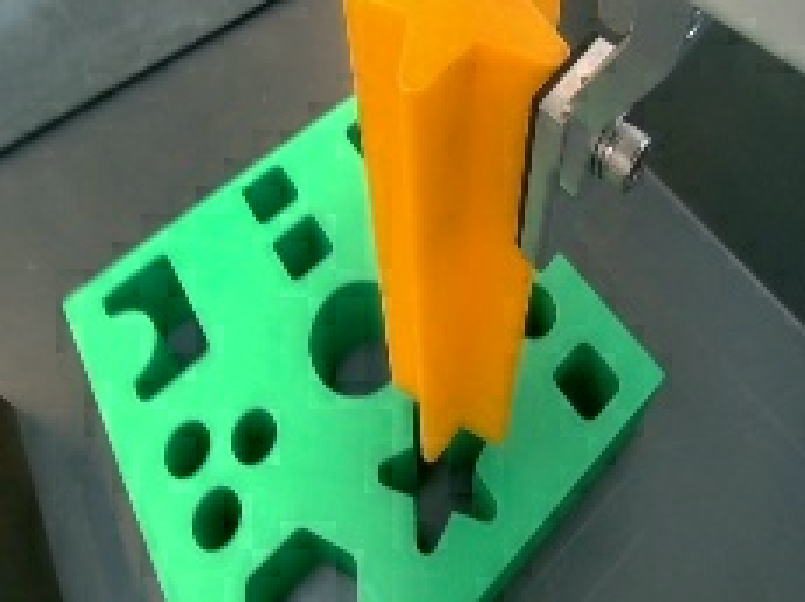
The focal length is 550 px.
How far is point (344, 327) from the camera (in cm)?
32.1
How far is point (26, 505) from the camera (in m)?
0.289
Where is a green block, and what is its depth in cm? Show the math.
Location: (215, 348)
Edge pixels: (144, 246), (491, 592)
Apparent size = √((491 − 144)² + (592 − 246)²) = 490 px
Physical size ≈ 23.7 cm
Distance = focal length × physical size / apparent size = 550 × 23.7 / 490 = 26.6 cm
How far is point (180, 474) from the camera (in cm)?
26.9
